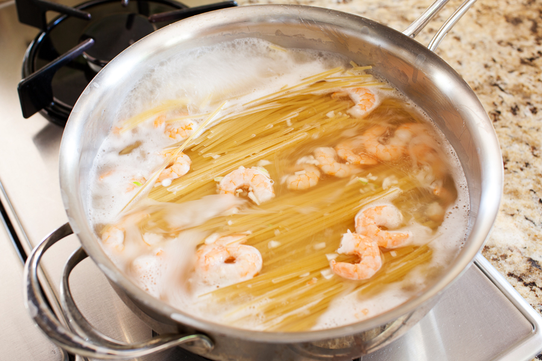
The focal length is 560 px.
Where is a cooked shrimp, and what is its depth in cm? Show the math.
Position in the image: (227, 261)
Opposite edges: (196, 265), (261, 257)
Size in pixels = sqrt((261 - 196)**2 + (265 - 257)**2) = 65 px
True size ~ 4.0 cm
Distance from the camera = focal length * true size / size in pixels = 560 * 4.0 / 65 = 34.5 cm
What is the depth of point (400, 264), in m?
0.349
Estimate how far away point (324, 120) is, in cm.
43.2
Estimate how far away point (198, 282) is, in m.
0.340
